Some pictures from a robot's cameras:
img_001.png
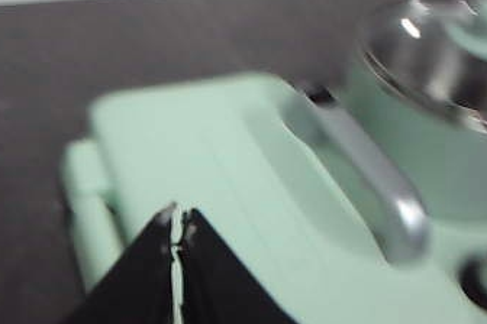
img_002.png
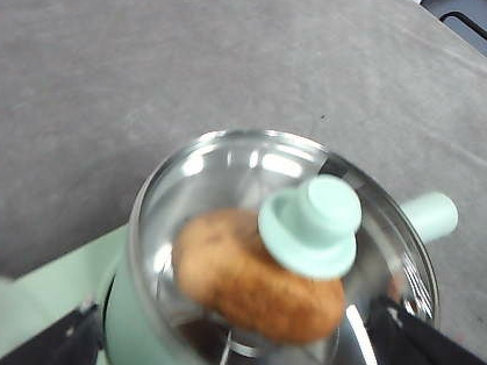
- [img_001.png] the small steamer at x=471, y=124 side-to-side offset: 17.9 cm to the right
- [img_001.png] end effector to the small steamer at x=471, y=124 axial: 26.4 cm
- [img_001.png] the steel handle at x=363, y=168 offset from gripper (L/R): 11.0 cm to the right
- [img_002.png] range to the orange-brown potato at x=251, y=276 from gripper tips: 12.6 cm
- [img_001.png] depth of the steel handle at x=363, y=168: 39.4 cm
